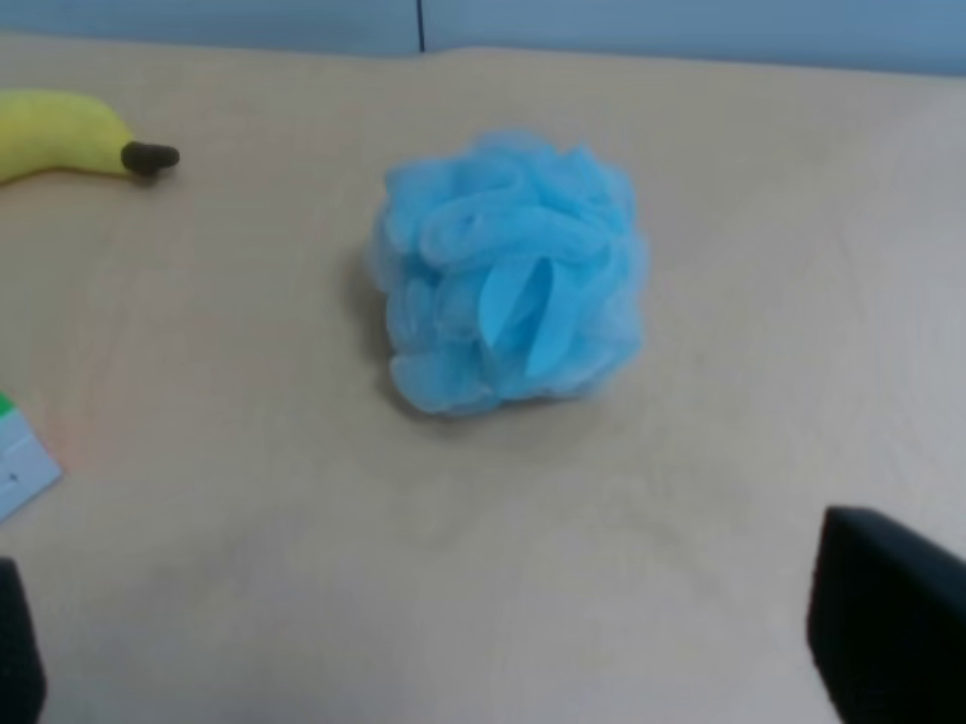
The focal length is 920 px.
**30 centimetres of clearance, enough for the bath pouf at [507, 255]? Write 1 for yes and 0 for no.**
1

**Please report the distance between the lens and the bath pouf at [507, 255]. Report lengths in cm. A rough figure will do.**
40 centimetres

